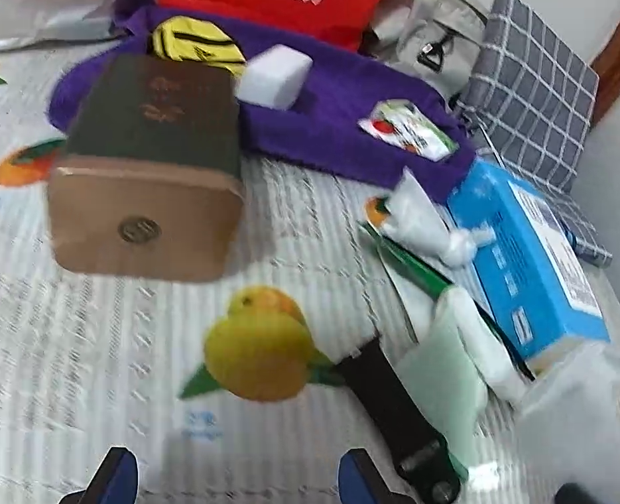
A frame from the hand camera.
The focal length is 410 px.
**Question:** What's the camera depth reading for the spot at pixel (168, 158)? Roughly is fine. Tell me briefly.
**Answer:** The depth is 15 centimetres.

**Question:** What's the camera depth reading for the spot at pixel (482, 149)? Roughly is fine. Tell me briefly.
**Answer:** The depth is 42 centimetres.

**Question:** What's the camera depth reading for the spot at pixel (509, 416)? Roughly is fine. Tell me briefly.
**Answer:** The depth is 22 centimetres.

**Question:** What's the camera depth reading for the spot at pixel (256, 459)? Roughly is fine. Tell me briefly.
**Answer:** The depth is 15 centimetres.

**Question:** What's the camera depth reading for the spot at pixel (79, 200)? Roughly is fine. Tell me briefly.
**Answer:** The depth is 14 centimetres.

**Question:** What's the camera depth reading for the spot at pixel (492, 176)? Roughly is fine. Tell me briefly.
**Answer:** The depth is 30 centimetres.

